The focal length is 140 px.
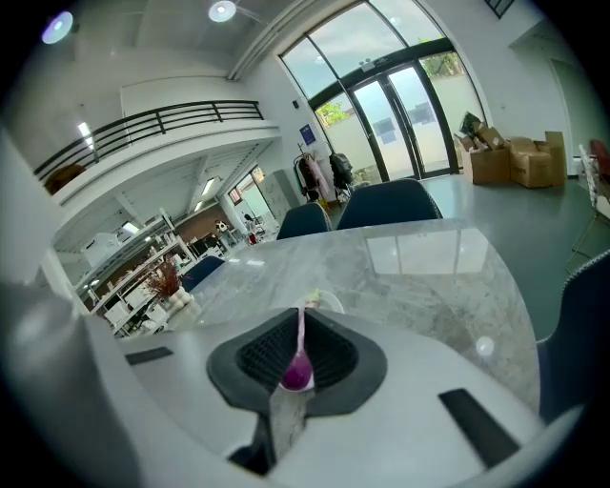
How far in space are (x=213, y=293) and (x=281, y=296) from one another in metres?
0.41

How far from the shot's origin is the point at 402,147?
2.39 m

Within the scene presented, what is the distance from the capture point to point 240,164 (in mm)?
4637

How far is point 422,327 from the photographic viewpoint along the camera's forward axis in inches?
5.80

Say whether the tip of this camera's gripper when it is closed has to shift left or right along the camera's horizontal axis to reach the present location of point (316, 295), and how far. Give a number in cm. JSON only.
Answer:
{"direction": "right", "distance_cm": 3.3}

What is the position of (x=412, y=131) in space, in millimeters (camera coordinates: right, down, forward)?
(2218, -2258, 2100)

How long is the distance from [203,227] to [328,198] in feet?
15.37

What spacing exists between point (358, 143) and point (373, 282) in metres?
3.65

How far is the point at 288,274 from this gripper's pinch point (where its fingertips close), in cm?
32.5

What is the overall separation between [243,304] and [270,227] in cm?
497.6

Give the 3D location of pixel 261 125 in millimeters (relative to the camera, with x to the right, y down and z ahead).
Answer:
(-1059, -2906, 2966)

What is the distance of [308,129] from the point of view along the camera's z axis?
2970 mm

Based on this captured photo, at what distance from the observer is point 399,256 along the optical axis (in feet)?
0.92

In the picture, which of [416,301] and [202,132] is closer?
[416,301]

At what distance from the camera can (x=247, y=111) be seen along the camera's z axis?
2945mm

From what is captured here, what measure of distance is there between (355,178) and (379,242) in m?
3.55

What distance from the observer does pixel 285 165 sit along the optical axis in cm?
389.1

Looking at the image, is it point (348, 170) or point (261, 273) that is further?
point (348, 170)

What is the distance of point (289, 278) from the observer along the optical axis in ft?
1.34

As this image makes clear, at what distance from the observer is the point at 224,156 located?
3405mm

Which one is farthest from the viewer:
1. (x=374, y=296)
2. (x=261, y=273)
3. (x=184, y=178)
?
(x=184, y=178)

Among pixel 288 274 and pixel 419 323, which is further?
pixel 288 274

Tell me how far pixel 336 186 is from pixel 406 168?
1645 millimetres

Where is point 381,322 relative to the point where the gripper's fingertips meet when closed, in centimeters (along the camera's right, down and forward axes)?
(12.5, 7.1, 8.0)

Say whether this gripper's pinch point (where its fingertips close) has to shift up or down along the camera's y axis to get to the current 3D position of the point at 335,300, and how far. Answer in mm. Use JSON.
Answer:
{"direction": "down", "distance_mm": 58}

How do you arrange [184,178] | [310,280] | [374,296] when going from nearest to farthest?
[374,296], [310,280], [184,178]

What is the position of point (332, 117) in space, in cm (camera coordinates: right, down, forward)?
(66.7, -291.7, 275.8)
